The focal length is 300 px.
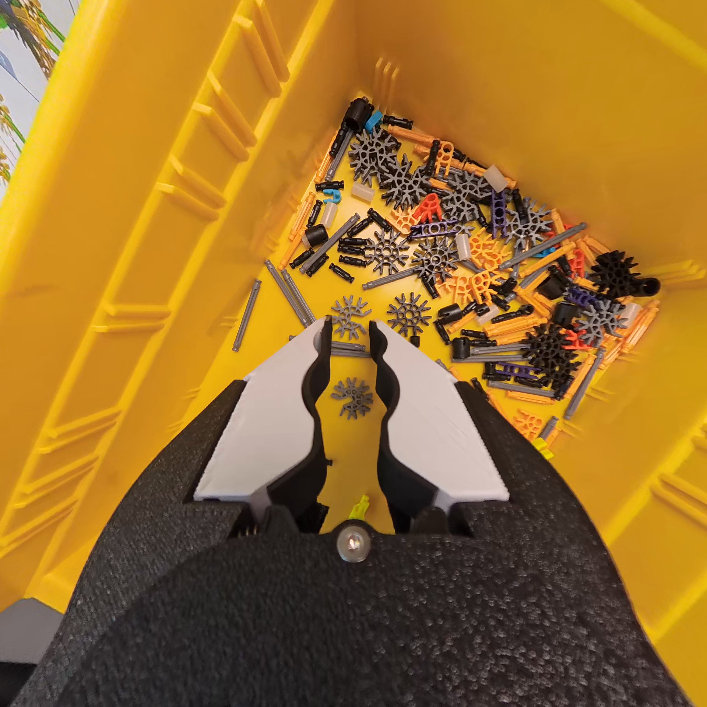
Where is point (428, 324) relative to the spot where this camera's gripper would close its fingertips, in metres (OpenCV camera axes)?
(0.039, -0.001, 0.001)

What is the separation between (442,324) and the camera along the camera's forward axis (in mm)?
153

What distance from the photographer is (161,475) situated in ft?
0.220

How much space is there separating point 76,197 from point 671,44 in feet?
0.475

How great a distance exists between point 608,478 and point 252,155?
0.636 ft

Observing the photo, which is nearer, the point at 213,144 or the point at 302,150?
the point at 213,144

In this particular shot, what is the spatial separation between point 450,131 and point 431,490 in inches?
5.88

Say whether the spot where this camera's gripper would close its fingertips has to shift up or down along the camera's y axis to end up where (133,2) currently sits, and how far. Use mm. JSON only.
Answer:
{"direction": "up", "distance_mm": 52}

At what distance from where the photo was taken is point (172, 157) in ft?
0.263

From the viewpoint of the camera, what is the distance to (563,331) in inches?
5.96

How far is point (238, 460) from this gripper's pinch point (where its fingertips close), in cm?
9.5

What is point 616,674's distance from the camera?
0.039 metres

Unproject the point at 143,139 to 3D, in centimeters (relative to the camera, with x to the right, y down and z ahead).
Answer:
(-5.1, -5.2, 7.2)

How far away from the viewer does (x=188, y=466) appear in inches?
2.72

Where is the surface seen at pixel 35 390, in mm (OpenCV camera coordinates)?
(-89, 10, 83)

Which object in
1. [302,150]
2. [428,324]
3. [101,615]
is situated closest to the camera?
[101,615]

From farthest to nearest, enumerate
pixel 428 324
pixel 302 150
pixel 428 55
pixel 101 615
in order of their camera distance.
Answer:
1. pixel 428 324
2. pixel 302 150
3. pixel 428 55
4. pixel 101 615

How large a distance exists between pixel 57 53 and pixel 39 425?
4.23 inches

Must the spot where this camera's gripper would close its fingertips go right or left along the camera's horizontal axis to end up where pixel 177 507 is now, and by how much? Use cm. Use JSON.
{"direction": "left", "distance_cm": 3.6}

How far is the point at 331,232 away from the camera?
15.3 centimetres

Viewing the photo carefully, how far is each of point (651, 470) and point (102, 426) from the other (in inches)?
8.49

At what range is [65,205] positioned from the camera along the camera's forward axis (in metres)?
0.065

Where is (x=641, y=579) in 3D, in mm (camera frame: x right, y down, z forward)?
(102, 80, 105)

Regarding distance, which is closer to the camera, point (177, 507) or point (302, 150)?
point (177, 507)

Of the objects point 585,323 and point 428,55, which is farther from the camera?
point 585,323

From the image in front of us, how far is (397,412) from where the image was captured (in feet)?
0.276

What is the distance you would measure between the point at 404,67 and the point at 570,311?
0.418 feet
